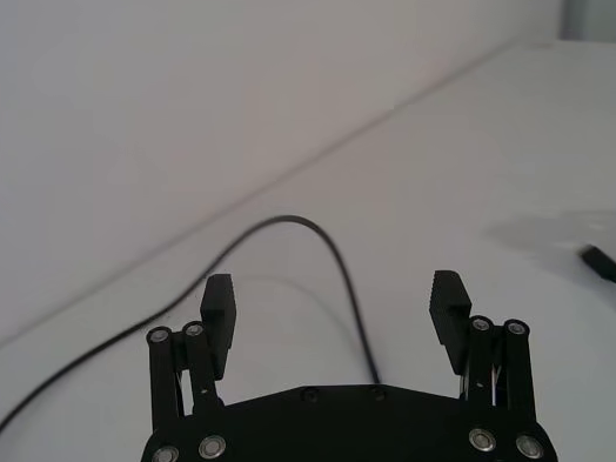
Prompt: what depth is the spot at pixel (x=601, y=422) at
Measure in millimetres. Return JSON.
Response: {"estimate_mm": 225}

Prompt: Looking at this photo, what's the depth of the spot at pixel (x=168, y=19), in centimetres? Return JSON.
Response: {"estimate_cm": 39.5}

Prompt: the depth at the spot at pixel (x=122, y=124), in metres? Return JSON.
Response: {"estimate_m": 0.398}

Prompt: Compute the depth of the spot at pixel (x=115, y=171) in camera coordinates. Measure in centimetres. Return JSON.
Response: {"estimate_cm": 40.7}

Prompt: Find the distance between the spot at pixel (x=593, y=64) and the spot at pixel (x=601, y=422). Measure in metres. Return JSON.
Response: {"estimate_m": 0.570}

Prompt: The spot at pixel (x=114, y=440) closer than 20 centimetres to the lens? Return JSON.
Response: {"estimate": false}

